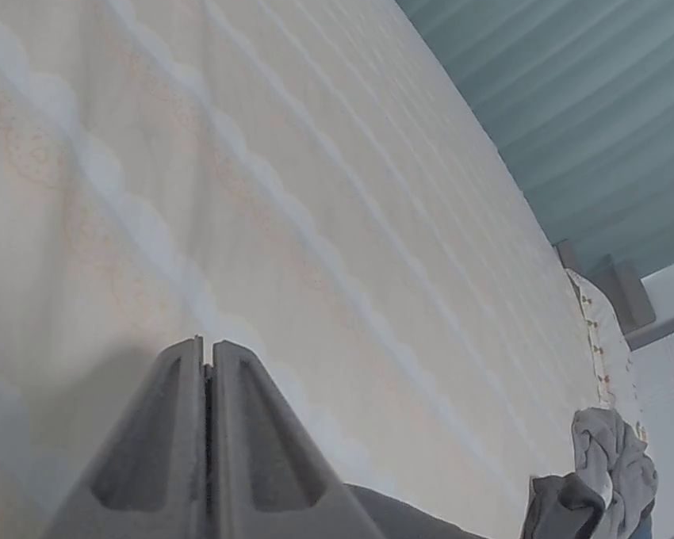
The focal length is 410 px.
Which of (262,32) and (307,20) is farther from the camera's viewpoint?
(307,20)

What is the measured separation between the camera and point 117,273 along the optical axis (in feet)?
0.38

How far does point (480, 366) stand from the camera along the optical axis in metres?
0.37

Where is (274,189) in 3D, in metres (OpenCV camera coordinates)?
(-0.030, -0.039, 0.201)

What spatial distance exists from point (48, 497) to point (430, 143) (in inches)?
19.72

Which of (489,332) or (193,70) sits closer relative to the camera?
(193,70)

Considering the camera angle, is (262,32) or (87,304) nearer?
(87,304)

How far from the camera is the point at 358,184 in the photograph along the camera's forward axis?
0.28m

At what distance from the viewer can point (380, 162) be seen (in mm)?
336

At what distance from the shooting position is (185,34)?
0.18m

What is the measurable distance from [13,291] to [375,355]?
0.594ft

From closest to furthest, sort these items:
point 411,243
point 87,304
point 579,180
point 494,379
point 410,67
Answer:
point 87,304, point 411,243, point 494,379, point 410,67, point 579,180

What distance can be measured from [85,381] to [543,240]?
4.257ft

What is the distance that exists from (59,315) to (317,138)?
0.20m

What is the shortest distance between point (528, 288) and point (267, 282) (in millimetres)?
618

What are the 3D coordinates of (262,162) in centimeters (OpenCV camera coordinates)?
(-3.6, -5.3, 20.0)

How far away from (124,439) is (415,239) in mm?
293

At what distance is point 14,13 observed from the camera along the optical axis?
0.319 ft

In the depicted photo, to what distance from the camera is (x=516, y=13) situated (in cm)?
117.6

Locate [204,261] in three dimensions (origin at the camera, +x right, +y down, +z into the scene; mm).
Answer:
(-48, -2, 149)

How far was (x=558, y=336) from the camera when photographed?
2.653ft

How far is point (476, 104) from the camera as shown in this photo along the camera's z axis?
139.7 centimetres

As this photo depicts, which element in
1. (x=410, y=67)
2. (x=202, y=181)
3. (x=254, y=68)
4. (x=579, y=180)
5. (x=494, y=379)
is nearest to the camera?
(x=202, y=181)
